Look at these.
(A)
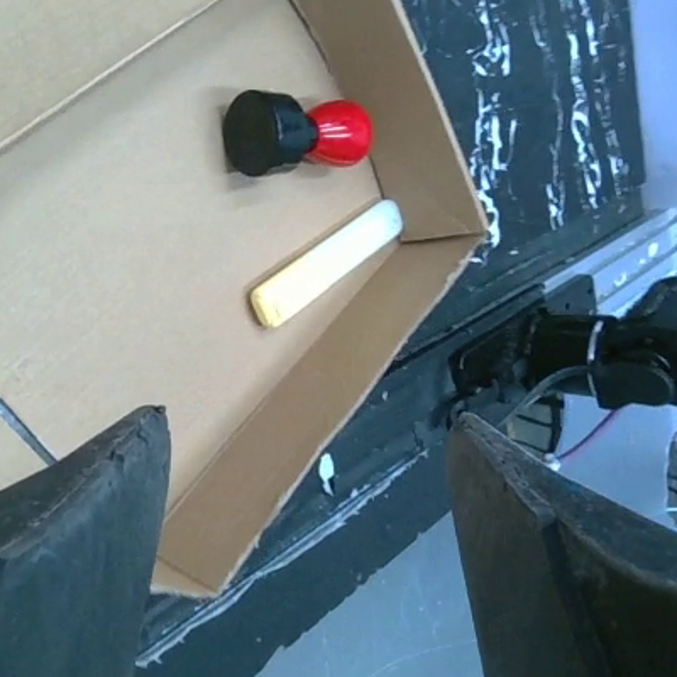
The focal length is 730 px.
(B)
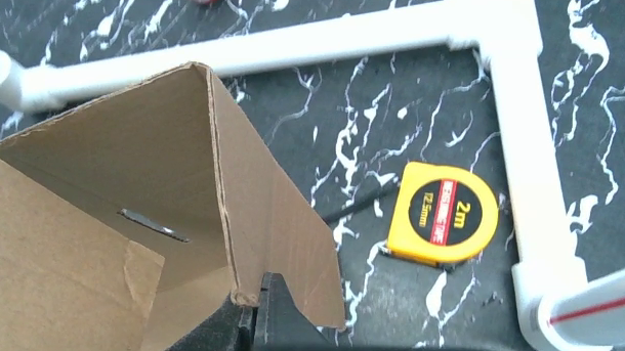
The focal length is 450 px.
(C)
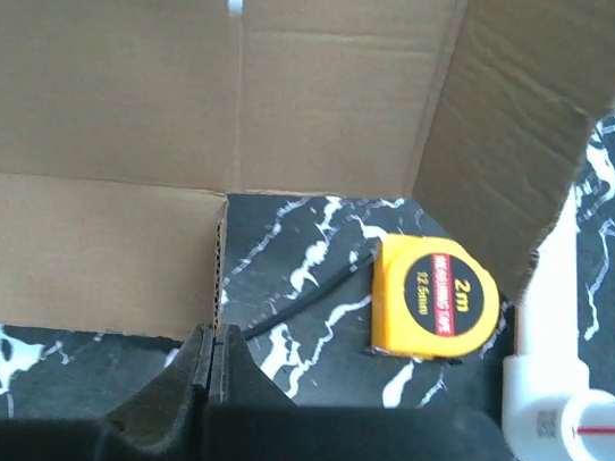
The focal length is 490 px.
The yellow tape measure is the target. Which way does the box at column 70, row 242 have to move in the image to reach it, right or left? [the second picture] Right
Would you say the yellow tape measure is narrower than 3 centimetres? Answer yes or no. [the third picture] No
